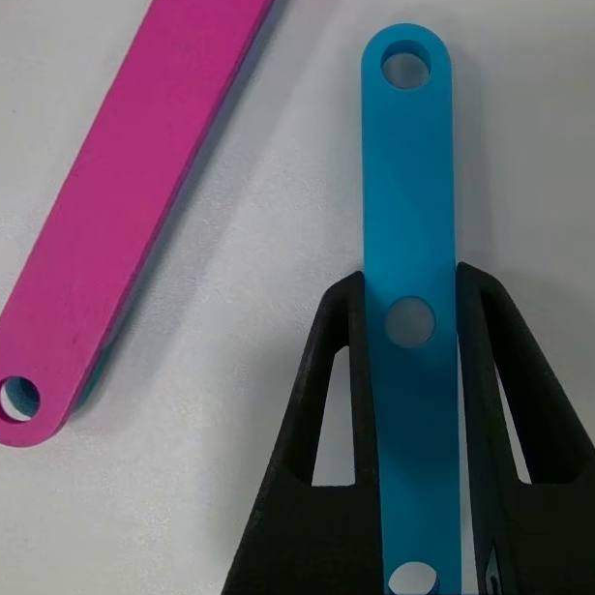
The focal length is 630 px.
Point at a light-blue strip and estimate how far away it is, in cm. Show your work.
Position in the image: (408, 185)
Opposite edges: (399, 24), (428, 568)
Apparent span = sqrt((428 - 399)^2 + (568 - 24)^2) = 545 px
Physical span: about 10.8 cm
Depth = focal length * physical span / apparent span = 630 * 10.8 / 545 = 12.5 cm
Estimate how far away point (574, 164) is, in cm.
13.3
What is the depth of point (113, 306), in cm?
12.3
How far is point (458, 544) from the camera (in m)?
0.125
